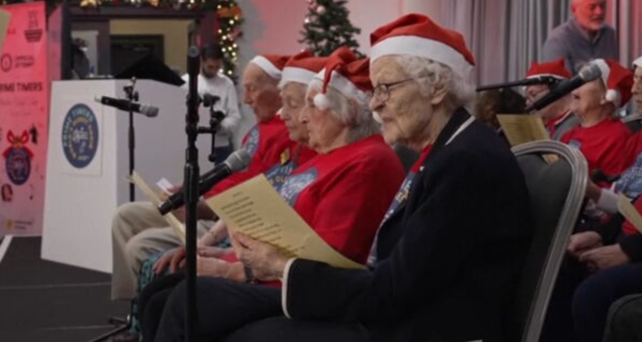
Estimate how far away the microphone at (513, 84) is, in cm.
313.7
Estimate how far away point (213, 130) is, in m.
4.508
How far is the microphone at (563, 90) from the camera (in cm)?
287.9
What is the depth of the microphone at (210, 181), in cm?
225.4
